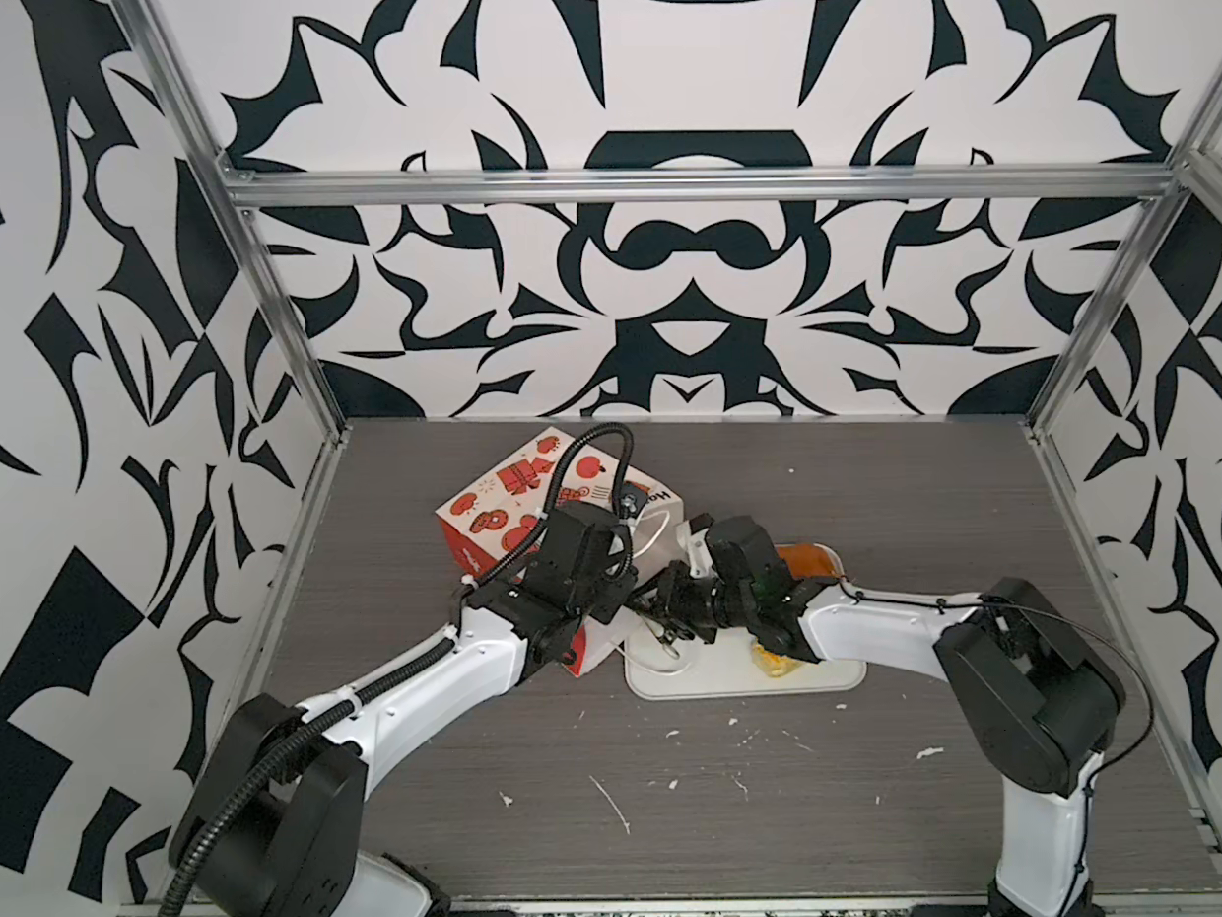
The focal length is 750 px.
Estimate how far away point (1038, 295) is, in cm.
110.0
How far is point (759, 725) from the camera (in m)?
0.904
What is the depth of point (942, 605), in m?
0.585
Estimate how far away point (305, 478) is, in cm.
122.1
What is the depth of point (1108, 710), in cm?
52.8
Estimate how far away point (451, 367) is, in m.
1.199
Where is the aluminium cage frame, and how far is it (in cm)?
(1172, 177), 93.4 cm
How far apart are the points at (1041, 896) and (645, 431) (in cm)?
86.1
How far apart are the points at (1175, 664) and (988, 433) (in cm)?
44.2
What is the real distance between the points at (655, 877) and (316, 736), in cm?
47.8
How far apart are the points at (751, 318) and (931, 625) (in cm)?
68.9
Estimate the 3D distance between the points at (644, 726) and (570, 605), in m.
0.290
